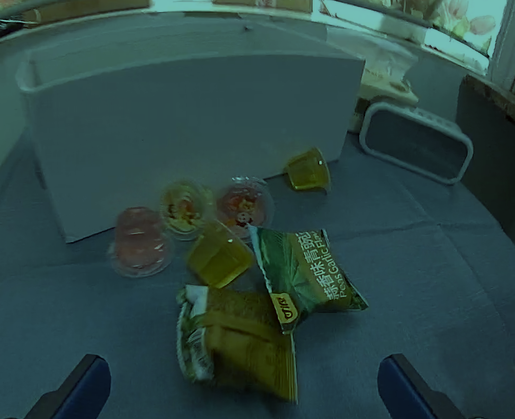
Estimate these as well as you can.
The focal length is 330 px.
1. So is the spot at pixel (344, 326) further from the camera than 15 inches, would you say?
No.
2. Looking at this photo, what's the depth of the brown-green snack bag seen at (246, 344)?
5.9 inches.
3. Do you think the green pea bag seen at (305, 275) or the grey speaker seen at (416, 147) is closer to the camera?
The green pea bag.
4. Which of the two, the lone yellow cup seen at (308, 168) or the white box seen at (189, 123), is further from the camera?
The lone yellow cup.
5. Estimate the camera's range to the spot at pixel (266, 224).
9.6 inches.
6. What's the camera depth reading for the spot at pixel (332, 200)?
11.5 inches.
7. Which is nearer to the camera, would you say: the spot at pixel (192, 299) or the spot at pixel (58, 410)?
The spot at pixel (58, 410).
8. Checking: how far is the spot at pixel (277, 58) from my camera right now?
8.9 inches.
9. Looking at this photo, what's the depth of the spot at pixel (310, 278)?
7.3 inches.
